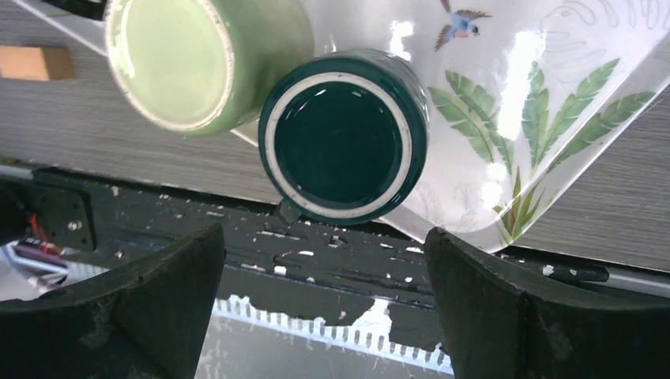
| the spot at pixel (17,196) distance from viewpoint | 34.9cm |
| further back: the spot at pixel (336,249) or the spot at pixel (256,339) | The spot at pixel (256,339) |
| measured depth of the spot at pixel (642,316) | 4.6cm |
